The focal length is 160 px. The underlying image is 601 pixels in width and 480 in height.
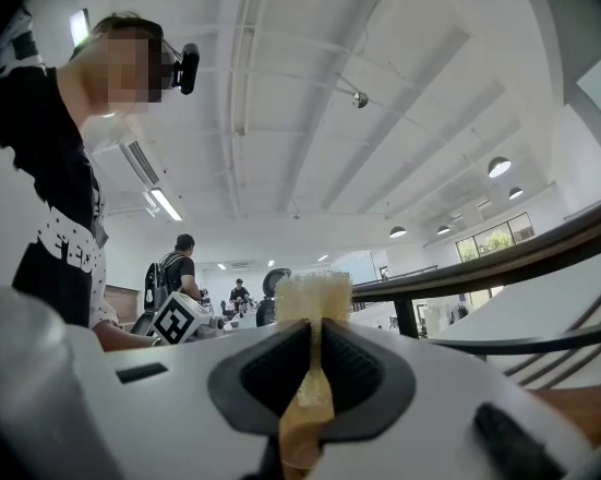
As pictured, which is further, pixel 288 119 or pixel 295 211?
pixel 295 211

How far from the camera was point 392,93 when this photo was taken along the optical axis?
6.516 ft

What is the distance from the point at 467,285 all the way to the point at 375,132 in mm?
3676

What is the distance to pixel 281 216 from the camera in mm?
5158

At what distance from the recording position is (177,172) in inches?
111.48

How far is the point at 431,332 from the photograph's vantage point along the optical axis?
6.358 meters

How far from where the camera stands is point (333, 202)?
4.967 m

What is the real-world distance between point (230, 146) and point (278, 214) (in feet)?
9.117

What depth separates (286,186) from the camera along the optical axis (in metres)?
4.143

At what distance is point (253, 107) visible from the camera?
210.4cm

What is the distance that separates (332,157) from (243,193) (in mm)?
2267

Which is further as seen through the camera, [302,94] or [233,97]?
[302,94]

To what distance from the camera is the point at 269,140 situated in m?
2.768

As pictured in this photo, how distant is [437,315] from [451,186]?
6.381m

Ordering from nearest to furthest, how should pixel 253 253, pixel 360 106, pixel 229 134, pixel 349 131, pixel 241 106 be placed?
pixel 360 106 → pixel 241 106 → pixel 229 134 → pixel 349 131 → pixel 253 253

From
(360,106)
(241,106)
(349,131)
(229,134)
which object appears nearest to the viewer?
(360,106)

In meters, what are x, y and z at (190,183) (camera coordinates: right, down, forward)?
(-2.455, -1.227, 3.227)

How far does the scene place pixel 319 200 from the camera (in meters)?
5.016

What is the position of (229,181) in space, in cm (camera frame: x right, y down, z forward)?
(-151.3, -122.5, 327.2)

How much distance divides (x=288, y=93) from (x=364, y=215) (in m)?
4.653

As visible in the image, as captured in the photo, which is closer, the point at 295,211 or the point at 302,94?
the point at 302,94

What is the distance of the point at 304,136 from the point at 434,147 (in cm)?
317.7

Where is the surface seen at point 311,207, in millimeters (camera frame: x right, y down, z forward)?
(353, -1063, 5343)
